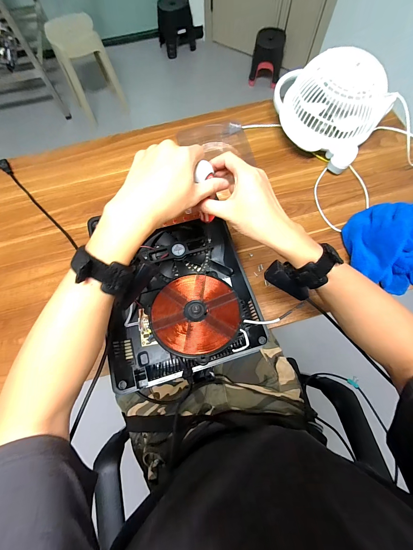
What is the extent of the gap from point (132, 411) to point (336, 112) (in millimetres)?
834

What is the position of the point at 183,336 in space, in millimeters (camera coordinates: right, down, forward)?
(-38, 99, 394)

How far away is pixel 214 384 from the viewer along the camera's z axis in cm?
59.8

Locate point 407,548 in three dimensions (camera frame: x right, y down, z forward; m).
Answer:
(0.155, 0.211, 0.188)

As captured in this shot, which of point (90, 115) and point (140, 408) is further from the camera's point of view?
point (90, 115)

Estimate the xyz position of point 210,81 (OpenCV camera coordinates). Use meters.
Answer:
(0.036, -1.754, 2.200)

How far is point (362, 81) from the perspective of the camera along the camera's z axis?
513 millimetres

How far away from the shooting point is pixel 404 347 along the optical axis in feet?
0.968

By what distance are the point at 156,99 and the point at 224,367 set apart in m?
2.430

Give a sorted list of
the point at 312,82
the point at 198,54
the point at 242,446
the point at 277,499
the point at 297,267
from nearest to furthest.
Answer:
the point at 277,499, the point at 297,267, the point at 242,446, the point at 312,82, the point at 198,54

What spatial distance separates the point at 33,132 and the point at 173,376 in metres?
2.150

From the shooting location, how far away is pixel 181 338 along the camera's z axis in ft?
1.283

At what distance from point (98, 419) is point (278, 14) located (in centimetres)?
261.6

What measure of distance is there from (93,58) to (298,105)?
1.806m

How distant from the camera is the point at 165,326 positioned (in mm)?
400

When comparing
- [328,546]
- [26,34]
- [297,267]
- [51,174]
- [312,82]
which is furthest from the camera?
[26,34]

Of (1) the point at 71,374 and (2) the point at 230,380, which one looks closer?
(1) the point at 71,374

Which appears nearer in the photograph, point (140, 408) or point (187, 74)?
point (140, 408)

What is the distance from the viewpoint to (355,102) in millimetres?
520

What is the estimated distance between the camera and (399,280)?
48.3 cm

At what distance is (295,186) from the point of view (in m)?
0.601

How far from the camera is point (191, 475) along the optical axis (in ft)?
1.080

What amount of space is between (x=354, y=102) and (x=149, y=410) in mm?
827
